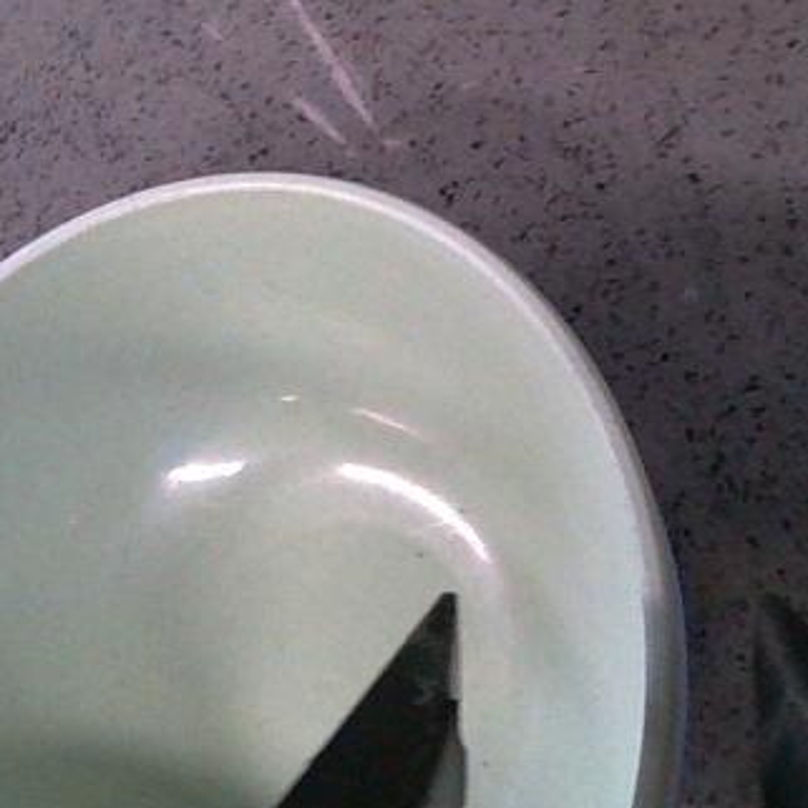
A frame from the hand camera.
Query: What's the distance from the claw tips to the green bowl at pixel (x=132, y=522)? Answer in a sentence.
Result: The distance from the fingertips to the green bowl at pixel (x=132, y=522) is 4.3 inches.
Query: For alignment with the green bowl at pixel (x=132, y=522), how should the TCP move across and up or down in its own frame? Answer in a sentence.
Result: It's 2.9 inches left and 1.6 inches down in the gripper's frame.
